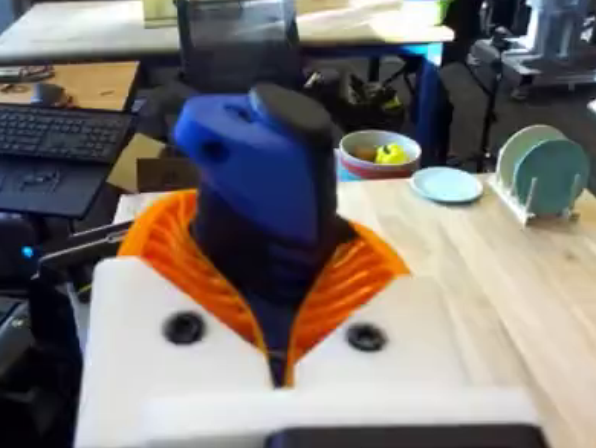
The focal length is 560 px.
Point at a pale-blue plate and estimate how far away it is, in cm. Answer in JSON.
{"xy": [447, 185], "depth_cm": 93.1}
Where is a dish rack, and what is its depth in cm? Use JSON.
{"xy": [538, 173], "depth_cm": 81.4}
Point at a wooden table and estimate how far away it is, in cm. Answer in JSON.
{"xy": [538, 297], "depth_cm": 69.0}
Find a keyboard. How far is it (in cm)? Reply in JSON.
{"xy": [20, 130], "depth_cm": 105.8}
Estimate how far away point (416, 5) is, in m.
2.41
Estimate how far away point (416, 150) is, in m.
1.06
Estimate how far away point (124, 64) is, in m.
1.91
